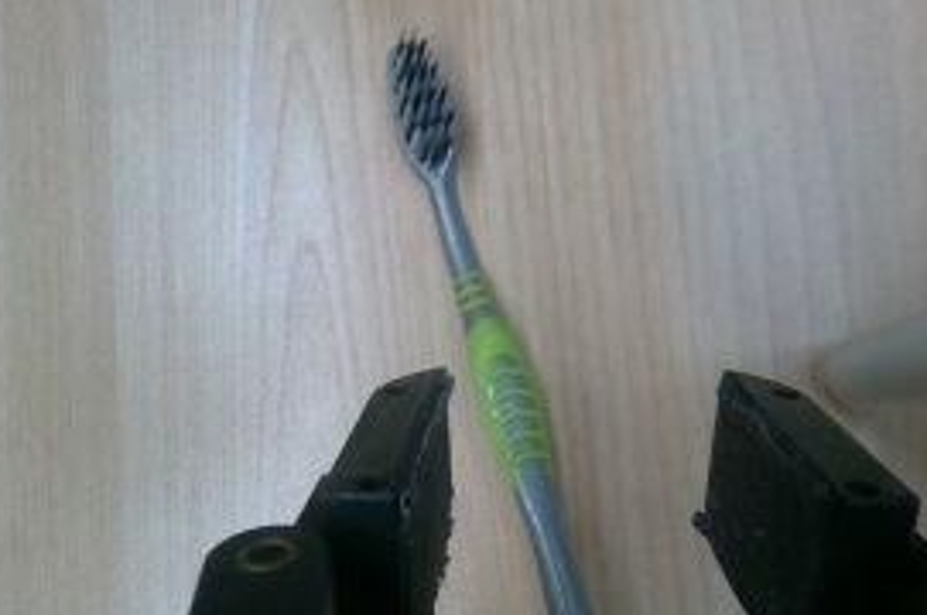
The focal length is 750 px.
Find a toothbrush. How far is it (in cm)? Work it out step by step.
Position in the image: (511, 408)
Endpoints: (490, 430), (543, 415)
Apparent size = √((543 − 490)² + (430 − 415)²) = 55 px
Physical size ≈ 1.2 cm
Distance = focal length × physical size ÷ apparent size = 750 × 1.2 ÷ 55 = 16.4 cm
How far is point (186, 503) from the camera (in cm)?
17.2
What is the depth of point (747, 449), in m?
0.094
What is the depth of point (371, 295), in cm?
17.5
